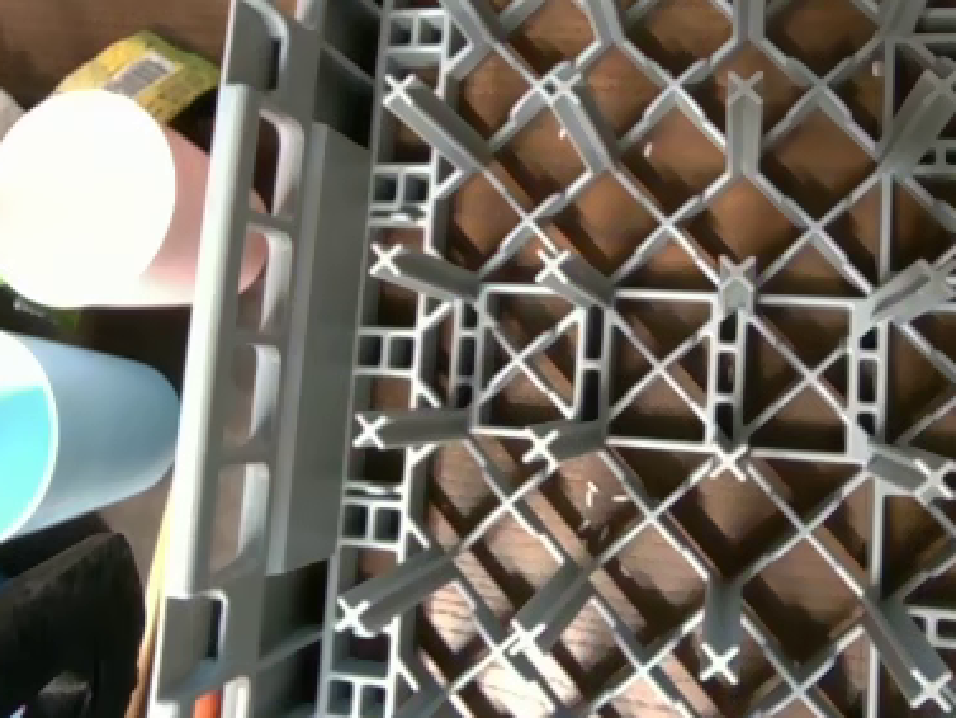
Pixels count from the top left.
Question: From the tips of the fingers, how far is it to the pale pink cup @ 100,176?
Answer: 0.261 m from the fingertips.

